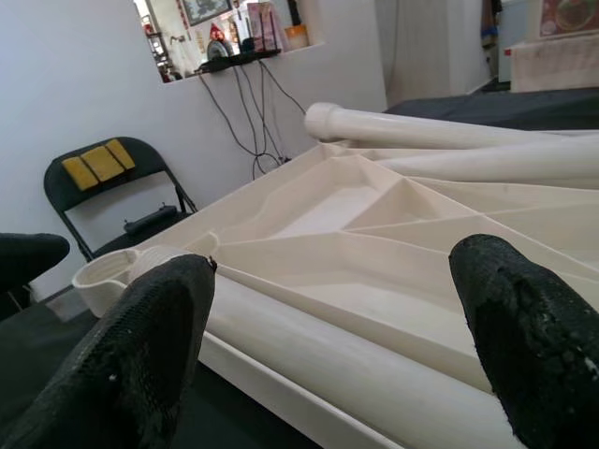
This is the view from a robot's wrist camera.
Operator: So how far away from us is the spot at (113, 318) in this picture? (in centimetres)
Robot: 6.6
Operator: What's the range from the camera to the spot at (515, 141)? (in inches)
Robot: 13.7
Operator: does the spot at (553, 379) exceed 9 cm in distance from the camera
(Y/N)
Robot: N
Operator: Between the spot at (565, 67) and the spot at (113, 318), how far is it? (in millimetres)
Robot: 1286
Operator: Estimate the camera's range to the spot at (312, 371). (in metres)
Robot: 0.188
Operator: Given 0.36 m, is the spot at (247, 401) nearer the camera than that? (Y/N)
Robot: Y
